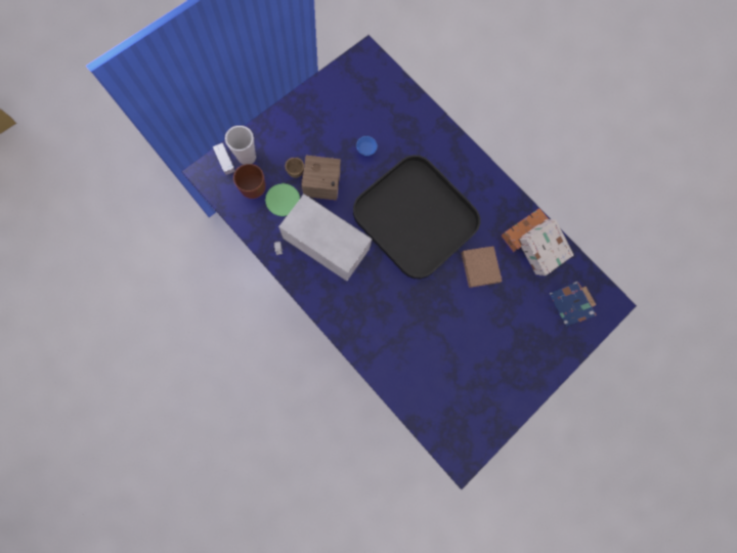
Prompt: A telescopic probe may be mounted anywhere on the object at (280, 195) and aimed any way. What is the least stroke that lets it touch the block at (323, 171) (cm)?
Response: 1.1

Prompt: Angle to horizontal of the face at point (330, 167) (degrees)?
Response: 0

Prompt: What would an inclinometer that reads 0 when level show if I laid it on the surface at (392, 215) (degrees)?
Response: 0

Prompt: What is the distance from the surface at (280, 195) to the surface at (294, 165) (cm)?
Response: 9.5

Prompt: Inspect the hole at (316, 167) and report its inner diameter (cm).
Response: 2.4

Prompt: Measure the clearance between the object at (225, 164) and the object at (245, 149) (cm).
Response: 1.9

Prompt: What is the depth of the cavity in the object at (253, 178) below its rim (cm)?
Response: 5.3

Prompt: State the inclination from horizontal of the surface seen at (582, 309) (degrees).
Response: 57

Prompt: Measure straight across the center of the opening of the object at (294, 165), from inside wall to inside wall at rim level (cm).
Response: 4.5

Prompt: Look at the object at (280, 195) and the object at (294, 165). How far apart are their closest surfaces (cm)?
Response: 2.5

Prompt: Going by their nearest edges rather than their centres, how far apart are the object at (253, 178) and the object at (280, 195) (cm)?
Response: 1.1

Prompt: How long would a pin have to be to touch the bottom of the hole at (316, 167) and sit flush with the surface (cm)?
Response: 0.6

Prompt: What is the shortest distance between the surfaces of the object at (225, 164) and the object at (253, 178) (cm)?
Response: 2.7

